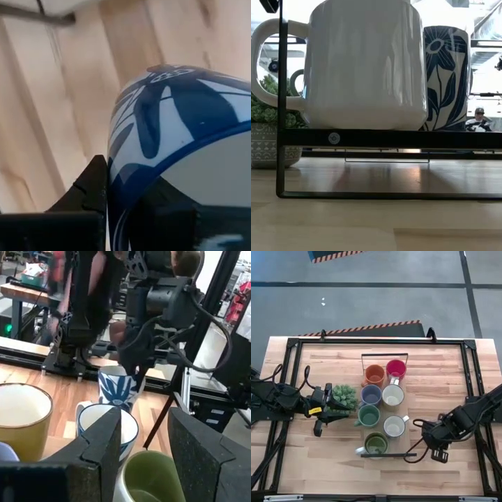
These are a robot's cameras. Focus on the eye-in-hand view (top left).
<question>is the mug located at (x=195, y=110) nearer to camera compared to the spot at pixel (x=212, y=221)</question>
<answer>no</answer>
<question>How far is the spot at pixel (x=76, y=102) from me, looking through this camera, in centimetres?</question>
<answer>Roughly 22.2 centimetres from the viewpoint.</answer>
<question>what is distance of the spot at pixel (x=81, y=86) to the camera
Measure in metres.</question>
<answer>About 0.217 metres.</answer>
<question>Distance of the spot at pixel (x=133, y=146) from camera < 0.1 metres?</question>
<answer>yes</answer>
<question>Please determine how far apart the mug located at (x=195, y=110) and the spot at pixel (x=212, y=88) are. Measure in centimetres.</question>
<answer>Close to 1.5 centimetres.</answer>
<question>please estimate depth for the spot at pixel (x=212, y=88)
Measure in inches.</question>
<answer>The depth is 3.3 inches.</answer>
